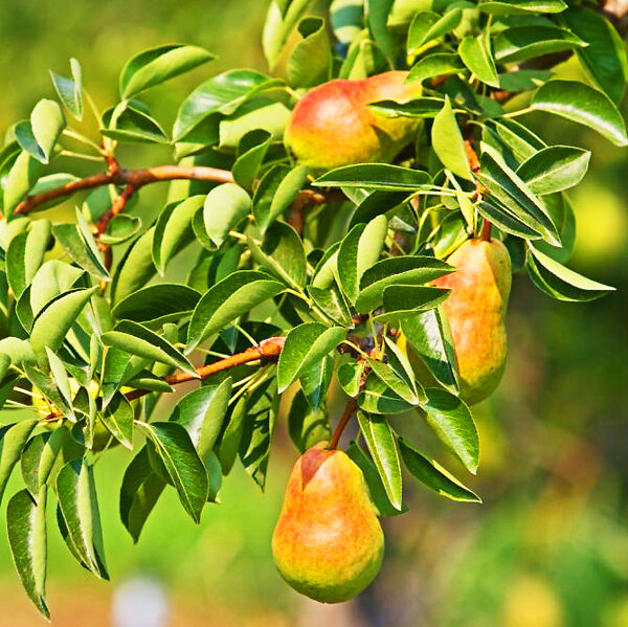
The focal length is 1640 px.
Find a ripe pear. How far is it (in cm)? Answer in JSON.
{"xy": [478, 314], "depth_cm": 94.8}
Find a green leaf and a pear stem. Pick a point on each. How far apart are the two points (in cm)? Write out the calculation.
Green leaf: pixel (29, 544), depth ≈ 93.3 cm
Pear stem: pixel (343, 423), depth ≈ 97.0 cm
Gap across the image ≈ 19.1 cm
Depth gap = 97.0 − 93.3 = 3.7 cm
Straight-line distance = √(gap across the image² + depth gap²) = √(19.1² + 3.7²) = 19.5 cm
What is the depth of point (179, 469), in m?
0.91
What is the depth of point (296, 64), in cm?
111.6
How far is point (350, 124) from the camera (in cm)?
103.3
